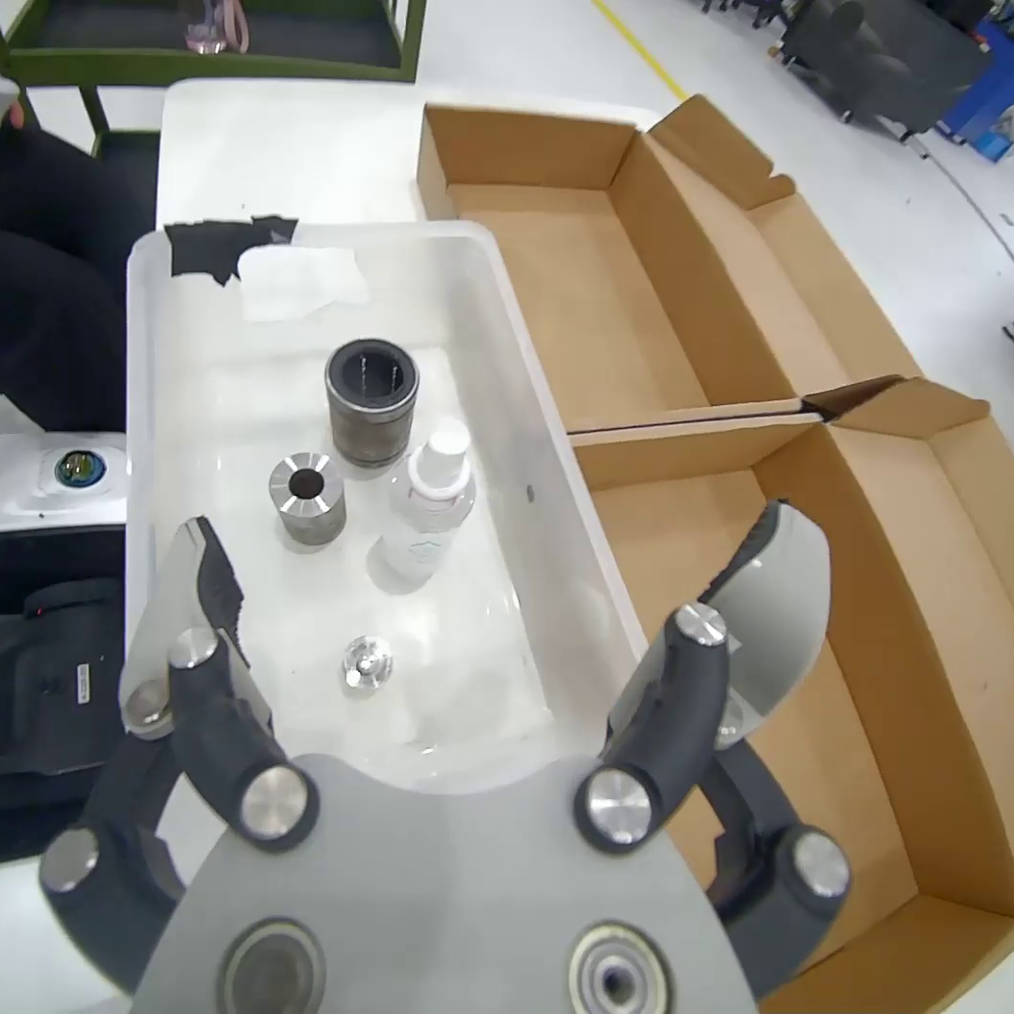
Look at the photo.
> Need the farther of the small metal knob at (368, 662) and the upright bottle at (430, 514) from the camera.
the small metal knob
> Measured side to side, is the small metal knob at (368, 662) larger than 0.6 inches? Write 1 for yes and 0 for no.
1
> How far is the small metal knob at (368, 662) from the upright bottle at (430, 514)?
10.5 centimetres
